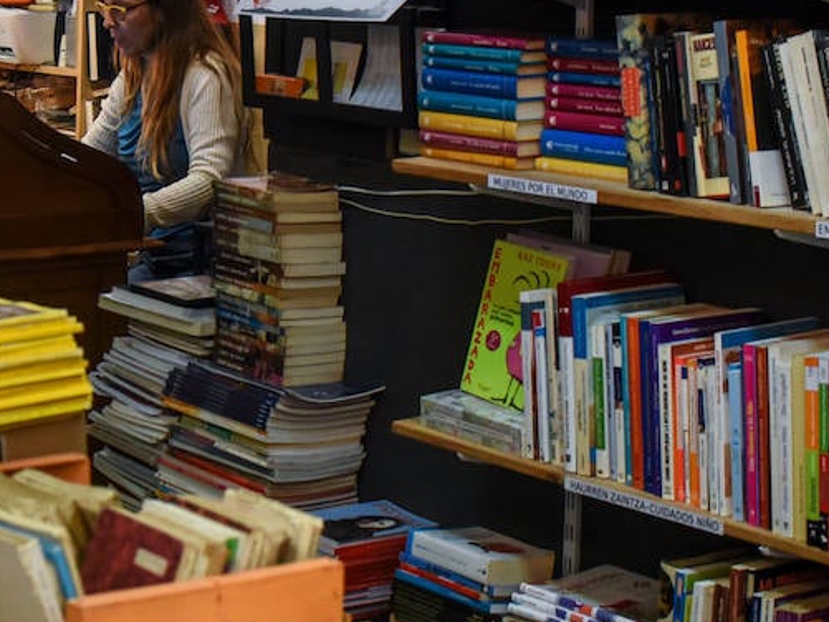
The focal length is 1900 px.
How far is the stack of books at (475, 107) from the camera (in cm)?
385.4
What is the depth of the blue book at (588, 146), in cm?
364.8
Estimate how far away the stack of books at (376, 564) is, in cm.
432.8
